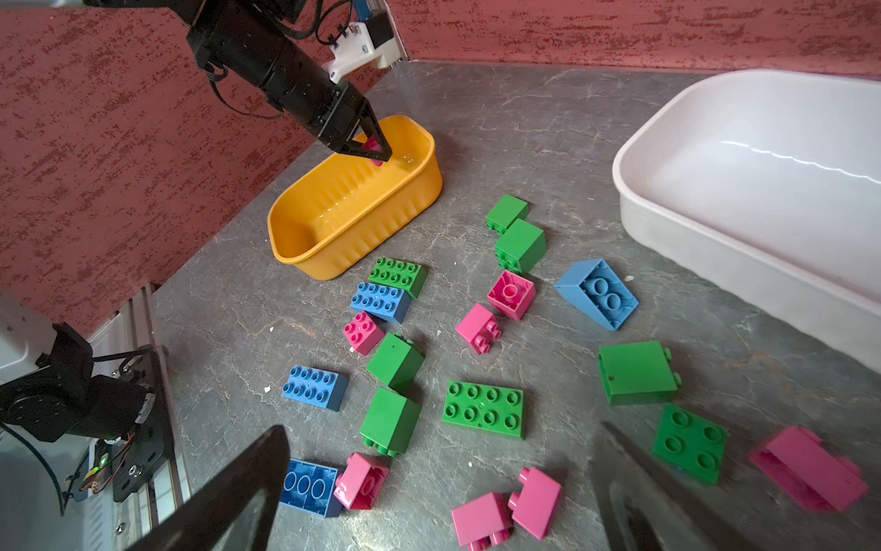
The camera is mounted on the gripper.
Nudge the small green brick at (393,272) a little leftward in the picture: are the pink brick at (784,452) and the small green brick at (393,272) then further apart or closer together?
further apart

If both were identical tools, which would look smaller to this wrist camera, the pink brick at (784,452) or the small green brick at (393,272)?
the small green brick

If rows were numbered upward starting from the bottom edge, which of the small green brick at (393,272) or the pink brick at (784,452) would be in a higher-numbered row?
the small green brick

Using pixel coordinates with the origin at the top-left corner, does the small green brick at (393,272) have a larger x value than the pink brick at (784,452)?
no

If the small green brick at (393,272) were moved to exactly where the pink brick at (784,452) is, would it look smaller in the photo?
no

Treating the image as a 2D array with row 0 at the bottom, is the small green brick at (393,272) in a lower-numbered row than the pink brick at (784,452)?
no

